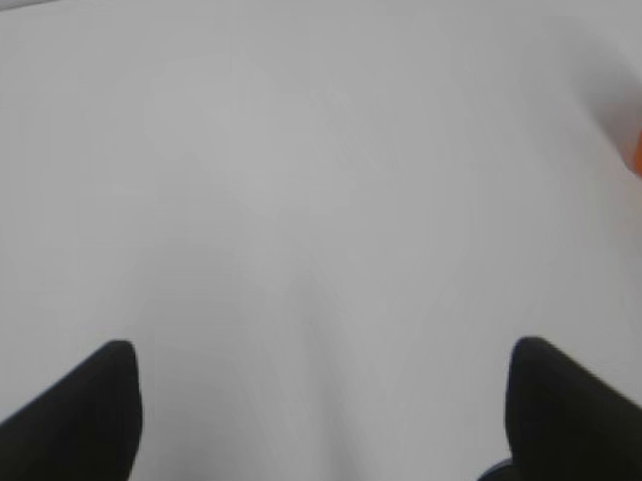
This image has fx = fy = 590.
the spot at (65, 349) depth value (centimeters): 39
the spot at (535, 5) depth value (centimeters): 58
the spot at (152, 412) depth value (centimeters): 37
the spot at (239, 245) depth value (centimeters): 43
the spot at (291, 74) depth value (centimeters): 54
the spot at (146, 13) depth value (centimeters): 61
